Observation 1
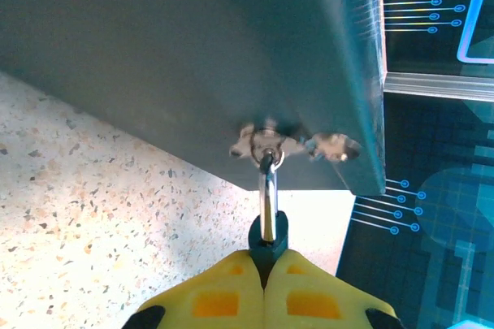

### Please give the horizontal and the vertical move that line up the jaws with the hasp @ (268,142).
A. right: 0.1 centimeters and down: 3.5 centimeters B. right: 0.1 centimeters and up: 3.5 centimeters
B

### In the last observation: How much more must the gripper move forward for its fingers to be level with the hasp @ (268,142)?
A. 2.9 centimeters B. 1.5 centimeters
B

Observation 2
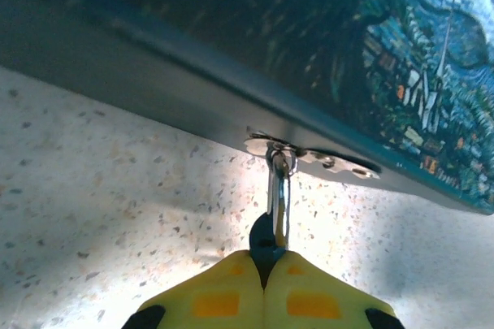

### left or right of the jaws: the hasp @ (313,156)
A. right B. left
A

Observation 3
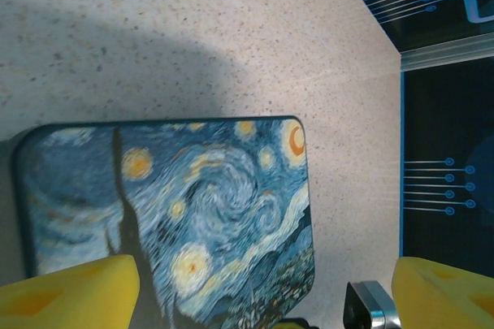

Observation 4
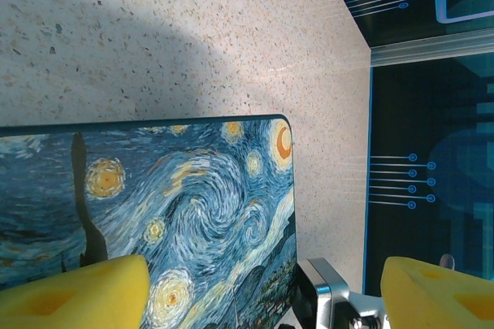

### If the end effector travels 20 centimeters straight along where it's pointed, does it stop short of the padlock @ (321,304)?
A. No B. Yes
A

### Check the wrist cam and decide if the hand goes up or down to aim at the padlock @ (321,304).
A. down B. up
A

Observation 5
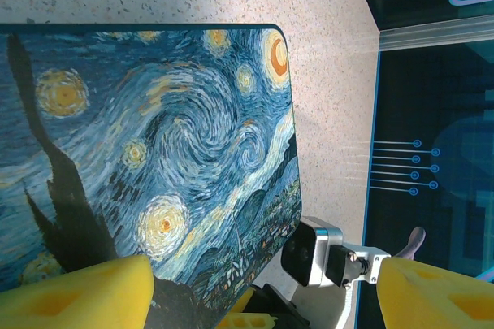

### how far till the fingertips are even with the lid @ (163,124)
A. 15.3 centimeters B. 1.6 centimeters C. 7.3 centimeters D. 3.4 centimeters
D

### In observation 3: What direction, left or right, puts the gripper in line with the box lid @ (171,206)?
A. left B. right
A

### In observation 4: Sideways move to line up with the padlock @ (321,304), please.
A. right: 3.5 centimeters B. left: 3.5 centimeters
A

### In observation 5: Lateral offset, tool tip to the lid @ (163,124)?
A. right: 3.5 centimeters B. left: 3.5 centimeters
B

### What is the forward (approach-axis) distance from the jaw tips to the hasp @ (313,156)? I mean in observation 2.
0.9 centimeters.

